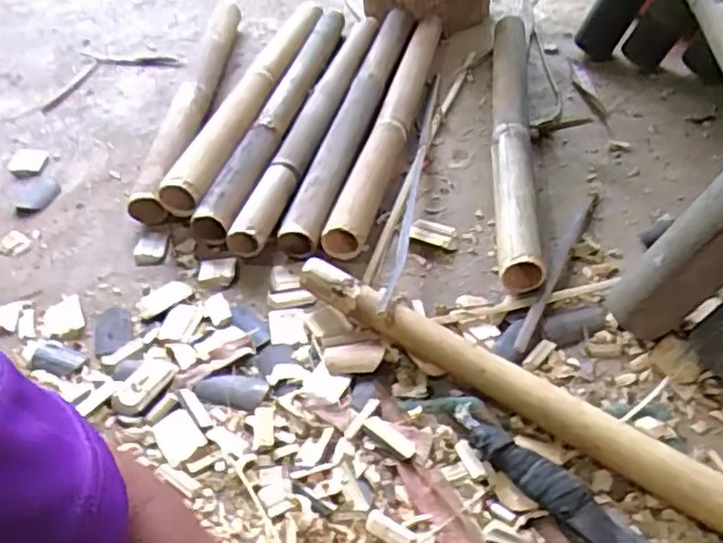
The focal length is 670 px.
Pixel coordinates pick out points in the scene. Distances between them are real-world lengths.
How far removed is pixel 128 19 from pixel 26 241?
26.85 inches

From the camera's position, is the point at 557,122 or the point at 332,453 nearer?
the point at 332,453

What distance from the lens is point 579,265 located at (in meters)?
0.762

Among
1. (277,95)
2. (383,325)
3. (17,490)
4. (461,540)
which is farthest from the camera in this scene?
(277,95)

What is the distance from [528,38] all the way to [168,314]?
78.5 cm

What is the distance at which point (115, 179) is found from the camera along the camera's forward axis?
3.168ft

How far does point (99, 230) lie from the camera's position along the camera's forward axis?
88.6cm

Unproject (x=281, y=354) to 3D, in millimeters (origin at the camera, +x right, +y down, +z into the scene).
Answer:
(-84, 87, 707)

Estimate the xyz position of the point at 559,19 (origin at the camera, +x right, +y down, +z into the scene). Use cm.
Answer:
(36.3, -46.2, 120.1)

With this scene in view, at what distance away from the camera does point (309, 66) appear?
1066 millimetres

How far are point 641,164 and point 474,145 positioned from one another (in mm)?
225

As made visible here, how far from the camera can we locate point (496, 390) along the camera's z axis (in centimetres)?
60.9

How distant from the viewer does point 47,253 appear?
854 mm

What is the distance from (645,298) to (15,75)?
1144 mm

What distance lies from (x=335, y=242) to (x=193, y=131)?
0.955 ft

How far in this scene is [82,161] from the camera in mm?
1025

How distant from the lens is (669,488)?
54.2 centimetres

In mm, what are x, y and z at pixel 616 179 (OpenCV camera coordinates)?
(335, -121, 867)

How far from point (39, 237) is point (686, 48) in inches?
38.76

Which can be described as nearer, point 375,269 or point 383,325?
point 383,325

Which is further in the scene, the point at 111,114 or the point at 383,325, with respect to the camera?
the point at 111,114

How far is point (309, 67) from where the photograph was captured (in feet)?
3.498

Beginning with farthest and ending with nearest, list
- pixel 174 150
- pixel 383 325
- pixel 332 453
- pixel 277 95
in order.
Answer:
1. pixel 277 95
2. pixel 174 150
3. pixel 383 325
4. pixel 332 453
